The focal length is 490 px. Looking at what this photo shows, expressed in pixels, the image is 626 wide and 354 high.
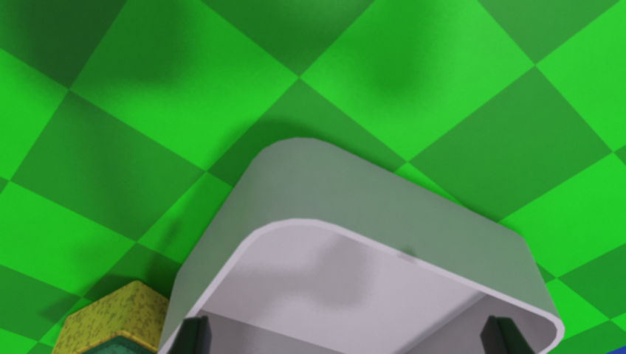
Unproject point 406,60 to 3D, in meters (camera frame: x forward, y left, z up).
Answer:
(0.167, -0.032, 0.040)

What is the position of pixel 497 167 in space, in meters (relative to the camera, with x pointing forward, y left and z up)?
(0.200, -0.076, 0.004)

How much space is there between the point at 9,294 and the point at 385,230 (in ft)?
0.676

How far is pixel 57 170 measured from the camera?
0.198 meters

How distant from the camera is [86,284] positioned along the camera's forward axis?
248 millimetres

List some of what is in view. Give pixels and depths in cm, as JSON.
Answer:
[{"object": "tray", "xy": [347, 276], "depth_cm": 24.1}]

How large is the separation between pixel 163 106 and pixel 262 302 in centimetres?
12.3

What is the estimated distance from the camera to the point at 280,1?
0.503 feet

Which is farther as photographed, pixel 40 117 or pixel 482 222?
pixel 482 222

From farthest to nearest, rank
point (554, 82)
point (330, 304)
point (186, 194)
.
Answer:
point (330, 304) → point (186, 194) → point (554, 82)

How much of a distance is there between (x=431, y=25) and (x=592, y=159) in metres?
0.094

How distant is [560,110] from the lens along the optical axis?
0.596 ft

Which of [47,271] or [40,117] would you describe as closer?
[40,117]

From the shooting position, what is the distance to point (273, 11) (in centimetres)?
15.6

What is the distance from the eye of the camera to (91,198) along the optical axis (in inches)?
8.21

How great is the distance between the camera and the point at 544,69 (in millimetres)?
170

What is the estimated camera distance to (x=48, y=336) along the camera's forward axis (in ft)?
0.920

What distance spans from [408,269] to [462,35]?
120mm
